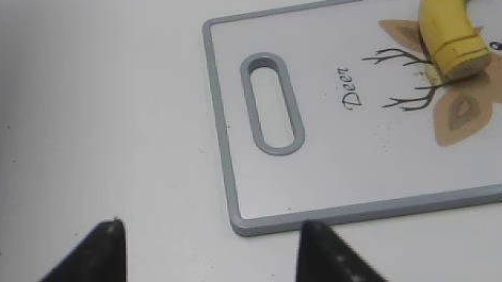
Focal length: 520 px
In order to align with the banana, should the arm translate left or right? Right
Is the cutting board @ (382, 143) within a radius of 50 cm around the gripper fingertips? Yes
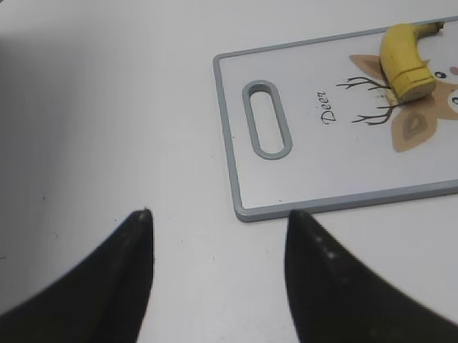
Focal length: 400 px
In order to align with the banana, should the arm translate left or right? Right
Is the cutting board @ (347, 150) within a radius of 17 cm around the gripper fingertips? No
